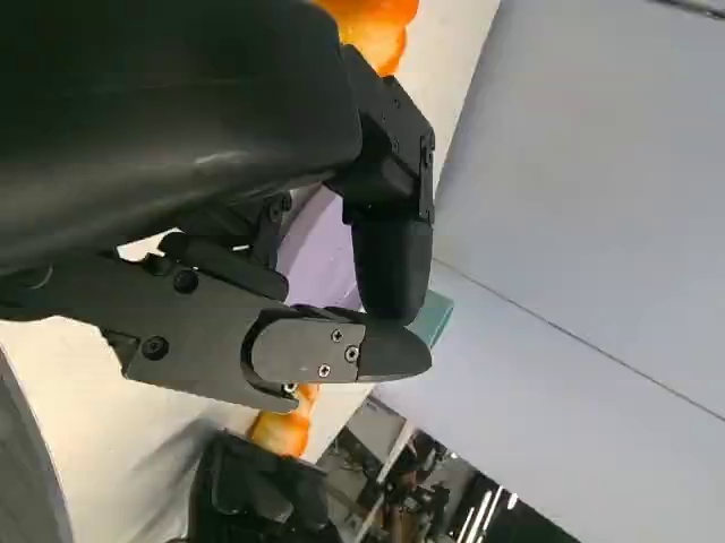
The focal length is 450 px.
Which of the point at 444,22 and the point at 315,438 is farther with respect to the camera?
the point at 315,438

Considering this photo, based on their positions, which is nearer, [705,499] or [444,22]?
[444,22]

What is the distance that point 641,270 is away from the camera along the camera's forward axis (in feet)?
1.714

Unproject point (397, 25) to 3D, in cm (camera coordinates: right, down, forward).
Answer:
(1.4, -12.4, 22.0)

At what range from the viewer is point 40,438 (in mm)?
215

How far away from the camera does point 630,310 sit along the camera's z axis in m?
0.554

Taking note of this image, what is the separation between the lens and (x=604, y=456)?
2.232ft

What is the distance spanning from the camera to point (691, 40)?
0.394 m

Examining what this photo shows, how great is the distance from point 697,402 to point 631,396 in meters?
0.074

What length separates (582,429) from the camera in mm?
675

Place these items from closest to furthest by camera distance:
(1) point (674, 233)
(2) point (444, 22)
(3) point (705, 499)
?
(2) point (444, 22) < (1) point (674, 233) < (3) point (705, 499)

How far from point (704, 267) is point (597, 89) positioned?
229 millimetres

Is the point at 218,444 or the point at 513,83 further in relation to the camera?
the point at 513,83

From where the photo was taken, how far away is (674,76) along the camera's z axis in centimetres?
41.4

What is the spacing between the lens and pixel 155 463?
0.328m

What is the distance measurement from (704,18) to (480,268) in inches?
14.06

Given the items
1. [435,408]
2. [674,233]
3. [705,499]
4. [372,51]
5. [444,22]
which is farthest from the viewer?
[435,408]

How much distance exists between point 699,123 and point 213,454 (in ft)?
1.779

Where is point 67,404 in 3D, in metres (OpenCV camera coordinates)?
(-0.150, 0.066, 0.220)

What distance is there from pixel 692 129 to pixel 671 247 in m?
0.131

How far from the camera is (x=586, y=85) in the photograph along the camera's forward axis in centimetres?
45.3

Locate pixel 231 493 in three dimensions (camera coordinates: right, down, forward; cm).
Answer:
(-10.9, 17.6, 35.2)

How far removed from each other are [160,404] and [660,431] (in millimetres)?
643
